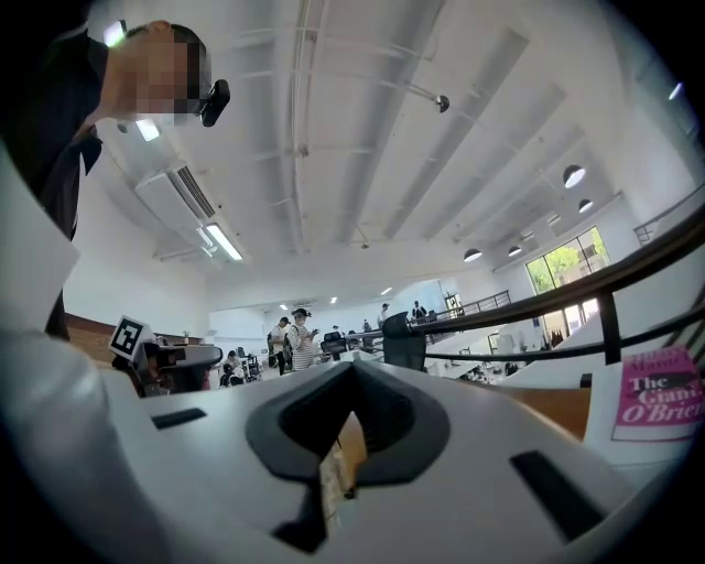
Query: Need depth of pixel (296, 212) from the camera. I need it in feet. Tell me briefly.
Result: From the lens, pixel (296, 212) is about 9.5 feet away.
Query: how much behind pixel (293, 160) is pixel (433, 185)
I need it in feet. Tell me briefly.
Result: The range offset of pixel (433, 185) beyond pixel (293, 160) is 4.1 feet.
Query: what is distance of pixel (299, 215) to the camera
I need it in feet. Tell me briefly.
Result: Pixel (299, 215) appears at a camera distance of 9.5 feet.
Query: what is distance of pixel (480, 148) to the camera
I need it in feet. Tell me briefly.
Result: Measured from the camera, pixel (480, 148) is 7.3 feet away.
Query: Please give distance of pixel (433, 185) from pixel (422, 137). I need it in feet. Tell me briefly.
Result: In the real scene, pixel (433, 185) and pixel (422, 137) are separated by 4.0 feet, point to point.
